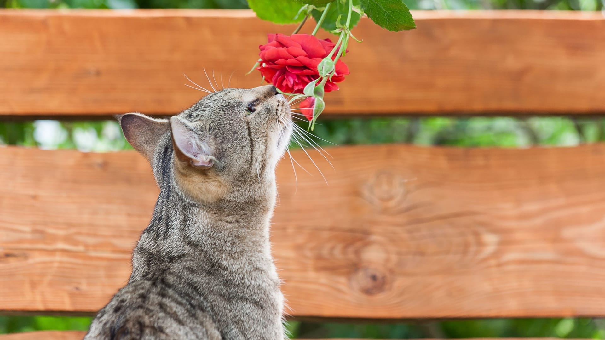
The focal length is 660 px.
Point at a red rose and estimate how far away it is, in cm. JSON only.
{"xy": [296, 61], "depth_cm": 55.4}
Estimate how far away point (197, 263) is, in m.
0.734
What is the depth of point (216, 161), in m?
0.724
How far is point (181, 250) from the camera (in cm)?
73.4
